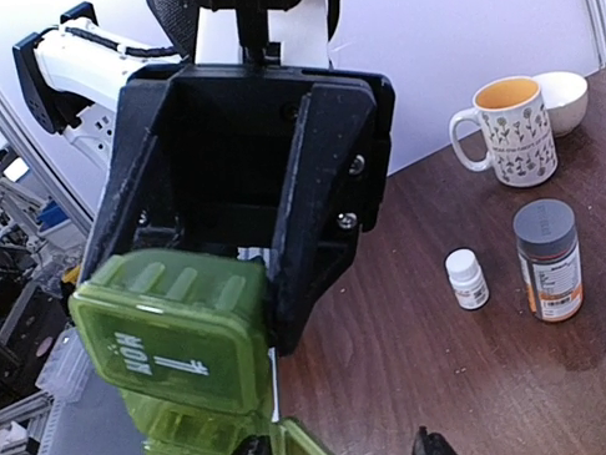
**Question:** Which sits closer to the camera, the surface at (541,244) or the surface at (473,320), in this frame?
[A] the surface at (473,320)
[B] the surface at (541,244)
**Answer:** [B] the surface at (541,244)

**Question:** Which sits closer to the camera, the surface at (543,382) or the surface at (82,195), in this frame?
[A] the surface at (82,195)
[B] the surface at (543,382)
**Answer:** [B] the surface at (543,382)

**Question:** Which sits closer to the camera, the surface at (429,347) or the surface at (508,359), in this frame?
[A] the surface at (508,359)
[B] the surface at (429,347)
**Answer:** [A] the surface at (508,359)

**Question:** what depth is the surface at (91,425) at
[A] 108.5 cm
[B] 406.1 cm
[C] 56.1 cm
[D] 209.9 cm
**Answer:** [C] 56.1 cm

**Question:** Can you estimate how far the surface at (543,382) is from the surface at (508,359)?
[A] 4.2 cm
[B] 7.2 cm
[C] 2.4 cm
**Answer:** [A] 4.2 cm

